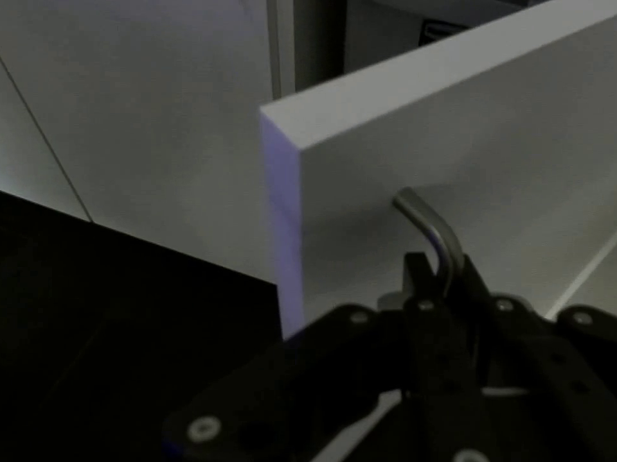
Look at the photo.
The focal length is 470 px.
How far is the surface at 81,117 from the dark floor located at 96,321 in cm? Leave out the unit. Answer: 50.2
What is the Euclidean distance between the surface at 428,221 and the surface at 76,214 in cm? Leave out the unit. Answer: 108.4
Say the depth of the dark floor located at 96,321. Report lengths in cm. Leave out the unit. Answer: 108.9
